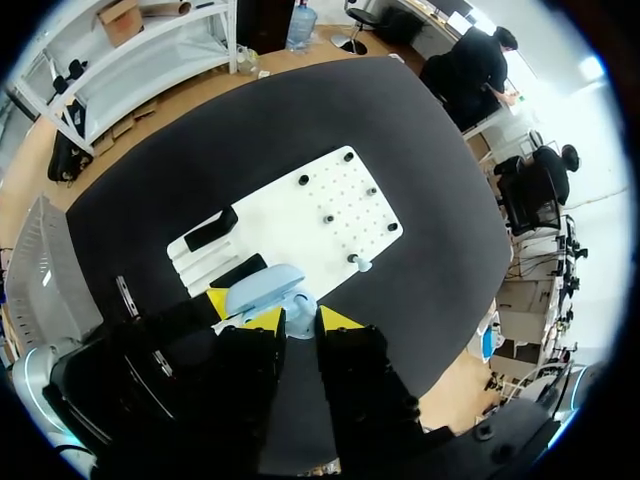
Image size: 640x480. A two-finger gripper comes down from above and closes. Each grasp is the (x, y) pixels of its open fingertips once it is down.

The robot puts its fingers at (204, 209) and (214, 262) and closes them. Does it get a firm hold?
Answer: Yes

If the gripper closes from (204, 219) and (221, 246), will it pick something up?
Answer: Yes

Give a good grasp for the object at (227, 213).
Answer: [[205, 217], [223, 247]]

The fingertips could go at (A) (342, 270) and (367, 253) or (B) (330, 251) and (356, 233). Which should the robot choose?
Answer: A

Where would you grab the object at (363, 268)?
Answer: [[345, 271], [364, 253]]

